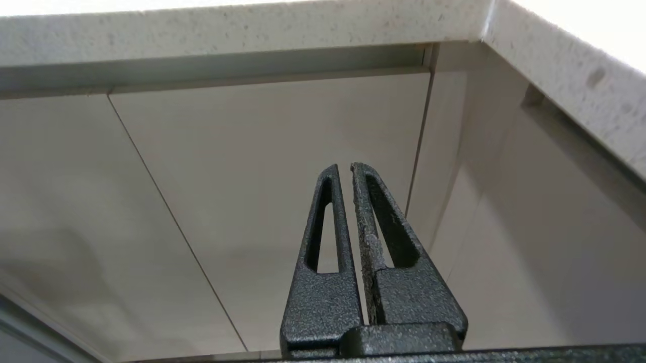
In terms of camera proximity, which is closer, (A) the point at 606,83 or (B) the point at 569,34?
(A) the point at 606,83

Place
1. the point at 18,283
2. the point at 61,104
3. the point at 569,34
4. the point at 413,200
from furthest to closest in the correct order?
the point at 18,283
the point at 413,200
the point at 61,104
the point at 569,34

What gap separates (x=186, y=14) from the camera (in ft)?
0.80

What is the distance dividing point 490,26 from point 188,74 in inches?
10.30

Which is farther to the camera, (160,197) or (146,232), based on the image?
(146,232)

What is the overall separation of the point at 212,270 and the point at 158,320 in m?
0.21

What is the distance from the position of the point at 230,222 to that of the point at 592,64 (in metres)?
0.38

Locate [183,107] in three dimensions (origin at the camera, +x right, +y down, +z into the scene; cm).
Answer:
(-13.7, -7.2, 31.2)

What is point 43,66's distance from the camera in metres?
0.29

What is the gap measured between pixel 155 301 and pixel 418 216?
45.7 centimetres

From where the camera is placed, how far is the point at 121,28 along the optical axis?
0.807ft

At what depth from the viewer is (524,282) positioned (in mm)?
281

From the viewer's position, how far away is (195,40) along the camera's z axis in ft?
0.83

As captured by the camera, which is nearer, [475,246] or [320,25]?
[320,25]

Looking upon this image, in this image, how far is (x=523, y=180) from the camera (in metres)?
0.27

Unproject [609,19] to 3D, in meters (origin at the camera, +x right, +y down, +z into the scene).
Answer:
(0.156, -0.089, 0.181)

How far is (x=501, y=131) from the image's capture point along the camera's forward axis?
0.29 metres

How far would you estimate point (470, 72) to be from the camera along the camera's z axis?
0.31 meters

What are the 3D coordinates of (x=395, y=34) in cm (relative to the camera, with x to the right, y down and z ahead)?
(5.5, -11.8, 26.1)

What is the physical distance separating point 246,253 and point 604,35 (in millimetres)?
440

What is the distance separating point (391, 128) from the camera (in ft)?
1.12

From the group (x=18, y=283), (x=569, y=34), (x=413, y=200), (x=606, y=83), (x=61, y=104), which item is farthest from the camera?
(x=18, y=283)

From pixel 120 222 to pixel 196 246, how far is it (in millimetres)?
99
